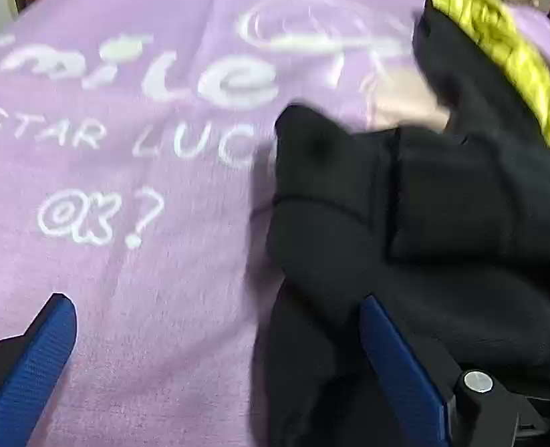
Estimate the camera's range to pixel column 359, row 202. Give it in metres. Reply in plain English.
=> From the viewpoint of this photo, pixel column 359, row 202 is 0.152 m away.
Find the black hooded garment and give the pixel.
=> column 484, row 241
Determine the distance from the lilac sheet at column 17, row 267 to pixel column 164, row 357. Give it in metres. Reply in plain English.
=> The direct distance between the lilac sheet at column 17, row 267 and pixel column 164, row 357 works out to 0.075 m.
